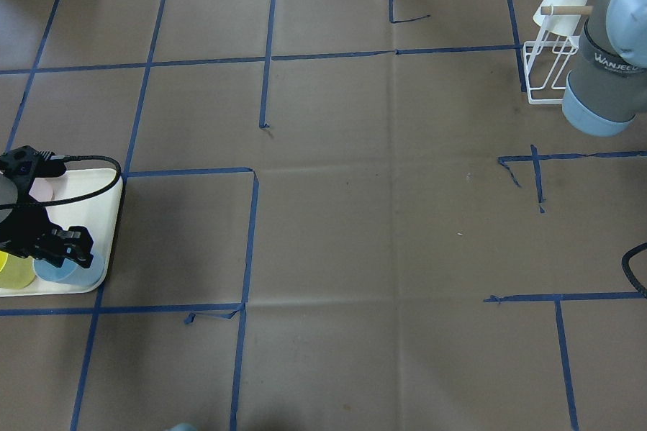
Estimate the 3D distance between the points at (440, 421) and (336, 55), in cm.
66.8
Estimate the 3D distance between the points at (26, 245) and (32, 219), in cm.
3.6
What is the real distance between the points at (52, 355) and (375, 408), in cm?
50.6
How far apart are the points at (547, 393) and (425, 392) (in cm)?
17.4
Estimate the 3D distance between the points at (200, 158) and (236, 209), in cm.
12.5
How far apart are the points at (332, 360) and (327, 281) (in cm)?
11.8
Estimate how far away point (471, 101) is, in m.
0.93
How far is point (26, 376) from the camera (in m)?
0.77
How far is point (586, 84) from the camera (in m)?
0.52
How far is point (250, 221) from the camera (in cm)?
85.8
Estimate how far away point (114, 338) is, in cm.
79.0
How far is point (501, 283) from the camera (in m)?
0.79
